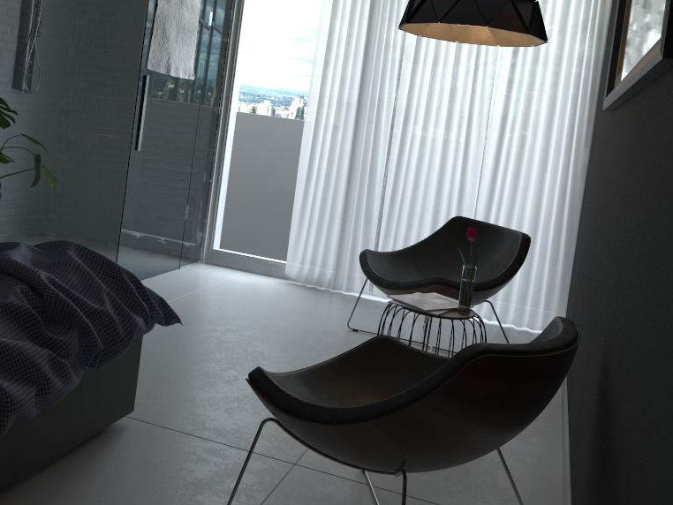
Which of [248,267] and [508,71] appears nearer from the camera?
[508,71]

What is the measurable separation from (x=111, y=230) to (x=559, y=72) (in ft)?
9.43

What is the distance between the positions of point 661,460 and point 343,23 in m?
4.45

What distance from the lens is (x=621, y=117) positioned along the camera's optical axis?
2649 mm

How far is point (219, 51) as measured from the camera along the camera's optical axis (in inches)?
209

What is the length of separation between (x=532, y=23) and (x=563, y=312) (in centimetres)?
249

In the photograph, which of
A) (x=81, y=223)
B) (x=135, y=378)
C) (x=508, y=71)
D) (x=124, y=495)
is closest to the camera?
(x=124, y=495)

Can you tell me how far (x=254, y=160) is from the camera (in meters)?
5.56

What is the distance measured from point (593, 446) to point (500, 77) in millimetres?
3276

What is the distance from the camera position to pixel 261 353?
381cm

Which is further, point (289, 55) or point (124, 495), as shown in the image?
point (289, 55)

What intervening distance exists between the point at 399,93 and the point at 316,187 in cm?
85

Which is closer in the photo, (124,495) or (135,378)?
(124,495)

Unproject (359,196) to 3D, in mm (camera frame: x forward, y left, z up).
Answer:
(5242, -157, 377)

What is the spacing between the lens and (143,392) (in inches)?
122

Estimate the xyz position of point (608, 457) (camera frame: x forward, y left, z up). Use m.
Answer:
(1.69, -0.55, -0.41)

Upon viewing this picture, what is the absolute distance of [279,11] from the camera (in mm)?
5368

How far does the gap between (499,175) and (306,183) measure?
4.17 feet

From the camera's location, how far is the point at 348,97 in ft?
17.0

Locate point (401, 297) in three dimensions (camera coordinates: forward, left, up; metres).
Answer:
(3.36, -0.27, -0.18)

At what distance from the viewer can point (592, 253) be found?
10.5 ft

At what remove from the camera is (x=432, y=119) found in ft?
16.7

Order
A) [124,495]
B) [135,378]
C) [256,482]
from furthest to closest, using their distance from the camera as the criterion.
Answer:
1. [135,378]
2. [256,482]
3. [124,495]
